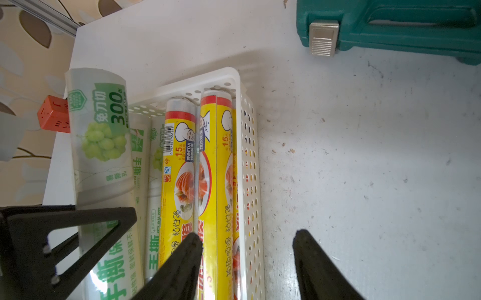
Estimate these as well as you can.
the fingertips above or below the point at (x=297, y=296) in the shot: above
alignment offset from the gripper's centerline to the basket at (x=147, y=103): 0.143 meters left; 0.031 meters up
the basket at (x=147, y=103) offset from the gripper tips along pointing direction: 0.185 meters
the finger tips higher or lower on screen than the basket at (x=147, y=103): lower
